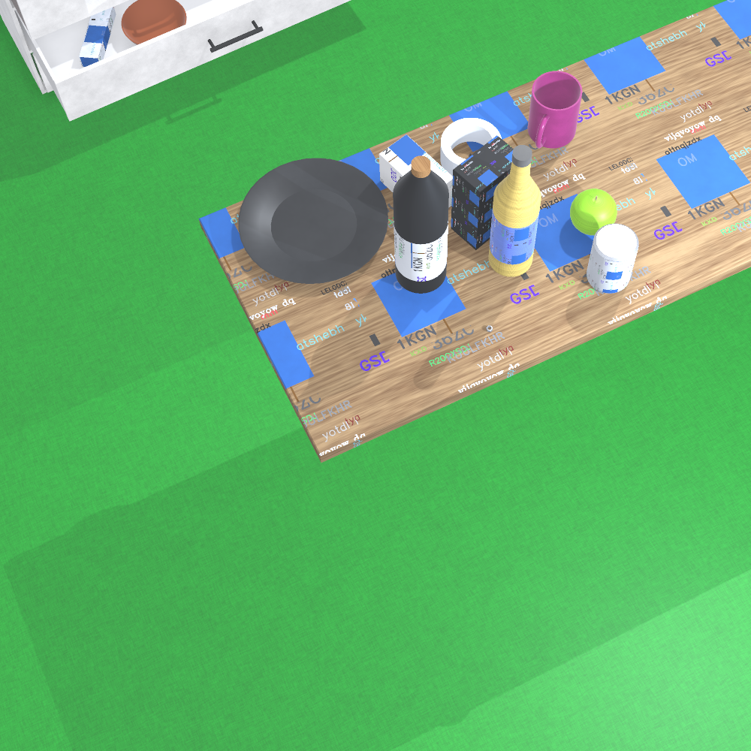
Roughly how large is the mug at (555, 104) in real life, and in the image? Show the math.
Physical size ≈ 13.4 cm
Edge pixels: (550, 147), (559, 71)
Apparent size = √((559 - 550)² + (147 - 71)²) = 77 px
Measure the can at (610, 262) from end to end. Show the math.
Physical size ≈ 12.3 cm
Edge pixels: (603, 292), (620, 224)
Apparent size = √((620 - 603)² + (292 - 224)²) = 70 px
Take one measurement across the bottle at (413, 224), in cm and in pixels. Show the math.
Physical size ≈ 8.6 cm
Edge pixels: (393, 224), (447, 224)
Apparent size = 447 - 393 = 54 px
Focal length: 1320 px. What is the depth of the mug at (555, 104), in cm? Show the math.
Depth = focal length × physical size / apparent size = 1320 × 13.4 / 77 = 229.7 cm
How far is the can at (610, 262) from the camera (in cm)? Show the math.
Depth = focal length × physical size / apparent size = 1320 × 12.3 / 70 = 231.9 cm
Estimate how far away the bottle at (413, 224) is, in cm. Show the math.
Depth = focal length × physical size / apparent size = 1320 × 8.6 / 54 = 210.2 cm
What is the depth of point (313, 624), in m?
2.70
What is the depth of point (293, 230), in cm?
232.0
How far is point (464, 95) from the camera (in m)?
3.30
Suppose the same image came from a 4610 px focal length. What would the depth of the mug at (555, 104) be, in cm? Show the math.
Depth = focal length × physical size / apparent size = 4610 × 13.4 / 77 = 802.3 cm
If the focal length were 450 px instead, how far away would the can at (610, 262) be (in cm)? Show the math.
Depth = focal length × physical size / apparent size = 450 × 12.3 / 70 = 79.1 cm
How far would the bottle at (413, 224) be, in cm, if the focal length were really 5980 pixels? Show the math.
Depth = focal length × physical size / apparent size = 5980 × 8.6 / 54 = 952.4 cm
